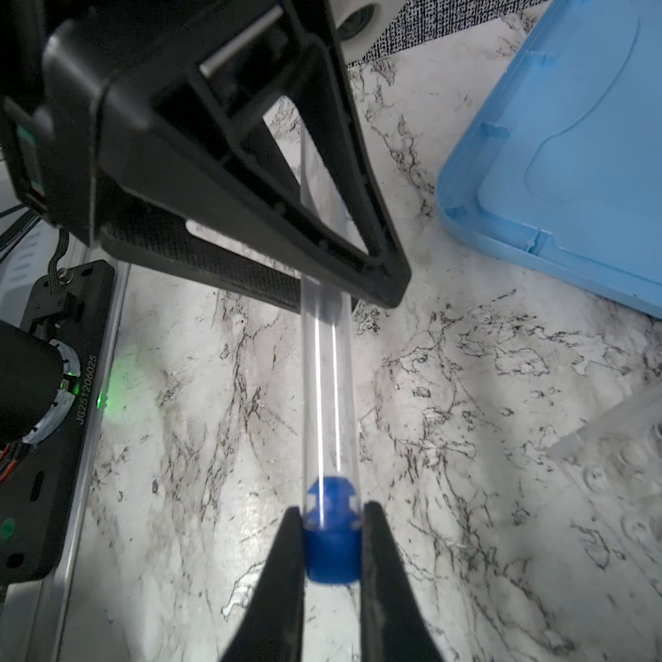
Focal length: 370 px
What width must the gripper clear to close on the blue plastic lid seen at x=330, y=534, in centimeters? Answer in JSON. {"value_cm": 1.3}
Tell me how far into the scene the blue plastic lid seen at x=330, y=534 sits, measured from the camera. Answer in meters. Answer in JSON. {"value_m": 0.084}
